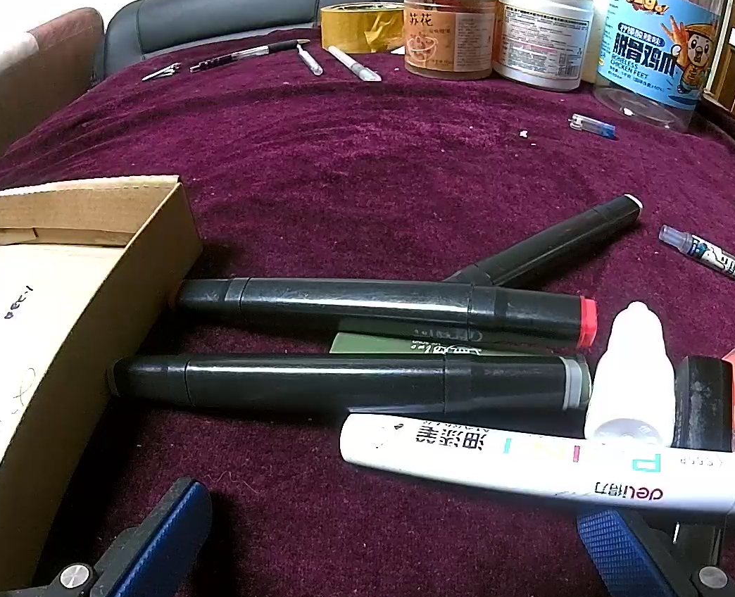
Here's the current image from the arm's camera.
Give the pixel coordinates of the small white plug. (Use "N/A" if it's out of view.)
N/A
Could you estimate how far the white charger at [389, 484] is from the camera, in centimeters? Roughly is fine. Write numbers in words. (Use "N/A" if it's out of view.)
N/A
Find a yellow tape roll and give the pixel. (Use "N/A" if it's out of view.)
[360, 26]
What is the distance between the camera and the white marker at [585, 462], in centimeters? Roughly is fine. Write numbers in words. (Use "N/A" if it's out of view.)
eight centimetres
